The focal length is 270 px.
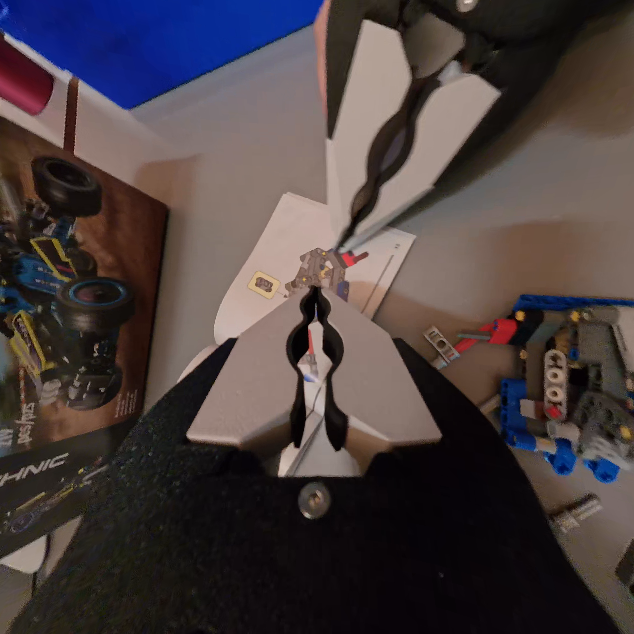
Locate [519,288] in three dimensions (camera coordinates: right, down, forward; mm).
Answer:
(114, -16, 149)

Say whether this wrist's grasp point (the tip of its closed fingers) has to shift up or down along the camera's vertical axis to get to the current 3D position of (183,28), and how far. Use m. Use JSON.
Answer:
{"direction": "up", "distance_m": 0.204}

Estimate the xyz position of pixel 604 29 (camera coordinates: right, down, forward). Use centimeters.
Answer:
(15.6, -15.7, 14.5)

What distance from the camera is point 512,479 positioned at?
0.057 meters

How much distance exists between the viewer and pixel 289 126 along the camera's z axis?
0.209 metres

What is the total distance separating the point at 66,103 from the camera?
317 mm

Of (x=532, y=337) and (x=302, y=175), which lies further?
(x=302, y=175)

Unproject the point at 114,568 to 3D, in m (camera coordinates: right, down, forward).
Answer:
(-0.032, 0.040, 0.042)

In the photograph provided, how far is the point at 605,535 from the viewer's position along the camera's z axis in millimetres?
128

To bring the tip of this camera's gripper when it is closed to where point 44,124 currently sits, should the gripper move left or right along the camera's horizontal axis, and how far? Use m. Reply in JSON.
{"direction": "left", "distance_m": 0.339}

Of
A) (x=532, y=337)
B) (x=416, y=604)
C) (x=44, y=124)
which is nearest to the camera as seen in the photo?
(x=416, y=604)

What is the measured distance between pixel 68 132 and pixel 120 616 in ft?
1.502

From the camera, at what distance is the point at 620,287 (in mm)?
134

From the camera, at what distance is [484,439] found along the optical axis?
6.5 centimetres

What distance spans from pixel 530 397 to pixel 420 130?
0.136 meters

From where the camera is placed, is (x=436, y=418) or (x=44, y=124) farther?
(x=44, y=124)

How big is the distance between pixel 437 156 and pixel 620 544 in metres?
0.204

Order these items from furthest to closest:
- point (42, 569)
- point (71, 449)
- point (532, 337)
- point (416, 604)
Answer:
point (42, 569) → point (71, 449) → point (532, 337) → point (416, 604)

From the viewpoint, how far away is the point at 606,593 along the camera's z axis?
0.126 metres

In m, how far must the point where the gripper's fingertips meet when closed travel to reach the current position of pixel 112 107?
0.332

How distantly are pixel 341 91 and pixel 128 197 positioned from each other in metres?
0.183

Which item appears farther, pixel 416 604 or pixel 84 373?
pixel 84 373

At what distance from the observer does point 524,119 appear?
0.507 ft

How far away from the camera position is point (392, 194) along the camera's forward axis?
0.141 meters

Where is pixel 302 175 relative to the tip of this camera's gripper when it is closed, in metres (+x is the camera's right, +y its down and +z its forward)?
(-0.011, -0.093, 0.049)

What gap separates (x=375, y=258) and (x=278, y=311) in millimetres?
94

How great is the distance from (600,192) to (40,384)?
1.123 ft
